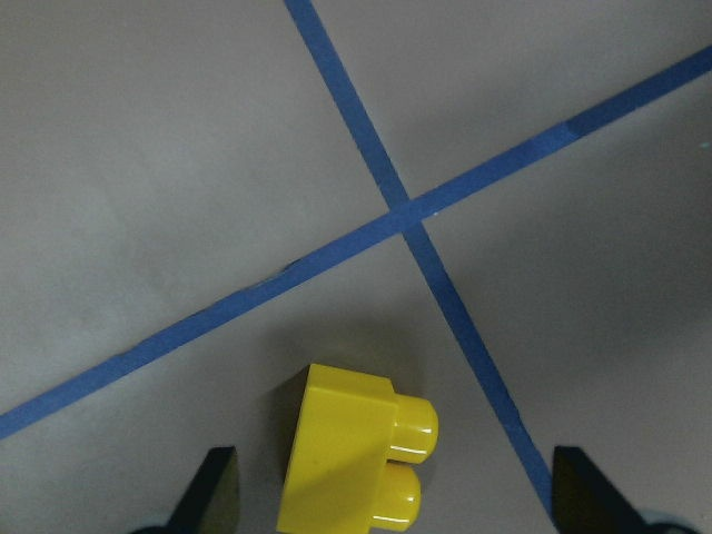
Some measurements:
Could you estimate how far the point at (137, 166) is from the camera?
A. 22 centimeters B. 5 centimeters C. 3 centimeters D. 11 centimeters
A
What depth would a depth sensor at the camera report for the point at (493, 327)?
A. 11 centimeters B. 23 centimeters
B
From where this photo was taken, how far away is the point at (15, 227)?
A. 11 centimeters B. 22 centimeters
B
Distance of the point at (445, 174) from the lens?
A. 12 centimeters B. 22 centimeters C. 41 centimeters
B
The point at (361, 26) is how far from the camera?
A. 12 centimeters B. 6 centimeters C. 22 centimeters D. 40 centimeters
C
